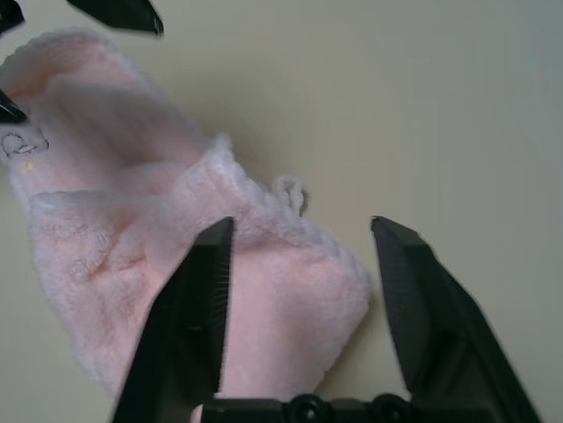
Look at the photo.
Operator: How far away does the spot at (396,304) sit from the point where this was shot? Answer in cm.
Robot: Roughly 10.3 cm from the viewpoint.
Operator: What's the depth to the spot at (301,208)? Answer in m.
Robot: The depth is 0.223 m.
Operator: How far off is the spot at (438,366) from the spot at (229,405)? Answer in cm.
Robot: Approximately 4.7 cm.
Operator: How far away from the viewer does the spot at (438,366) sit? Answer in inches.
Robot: I'd say 3.3 in.
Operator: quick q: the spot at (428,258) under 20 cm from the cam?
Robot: Yes
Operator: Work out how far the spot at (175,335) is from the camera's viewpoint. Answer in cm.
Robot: The camera is 7.8 cm from the spot at (175,335).
